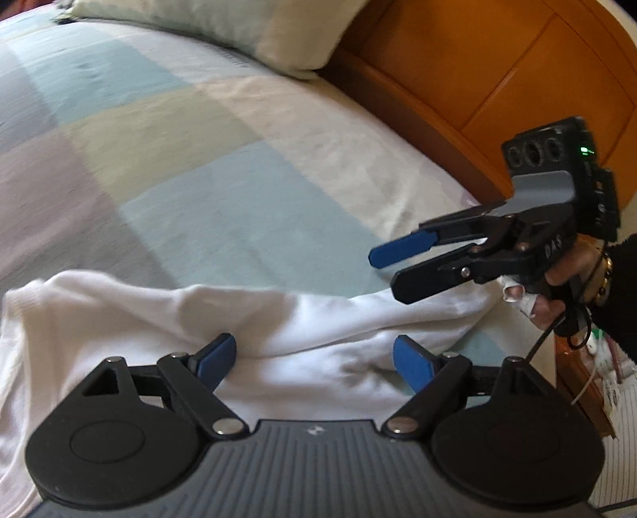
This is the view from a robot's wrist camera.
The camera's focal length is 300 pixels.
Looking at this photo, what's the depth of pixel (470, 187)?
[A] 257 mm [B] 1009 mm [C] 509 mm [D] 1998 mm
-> C
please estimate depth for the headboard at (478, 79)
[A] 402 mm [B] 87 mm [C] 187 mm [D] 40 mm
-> A
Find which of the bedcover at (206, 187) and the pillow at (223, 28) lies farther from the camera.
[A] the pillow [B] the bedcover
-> A
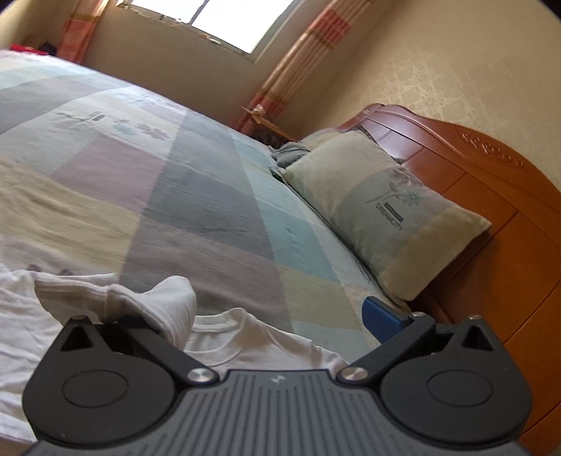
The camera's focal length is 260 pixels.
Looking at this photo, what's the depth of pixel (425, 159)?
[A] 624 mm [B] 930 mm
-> B
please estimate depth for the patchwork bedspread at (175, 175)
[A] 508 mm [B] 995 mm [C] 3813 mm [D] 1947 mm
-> A
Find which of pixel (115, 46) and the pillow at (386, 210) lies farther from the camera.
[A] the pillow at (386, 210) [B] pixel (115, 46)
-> B
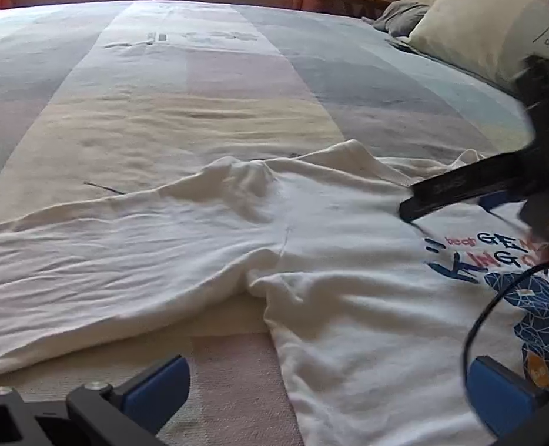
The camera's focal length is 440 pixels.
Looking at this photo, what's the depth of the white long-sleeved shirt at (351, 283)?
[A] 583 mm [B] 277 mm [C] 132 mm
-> B
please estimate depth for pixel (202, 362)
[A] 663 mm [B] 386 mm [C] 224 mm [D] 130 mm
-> C
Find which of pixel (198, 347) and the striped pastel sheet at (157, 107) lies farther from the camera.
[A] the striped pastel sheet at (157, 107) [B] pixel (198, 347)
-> A
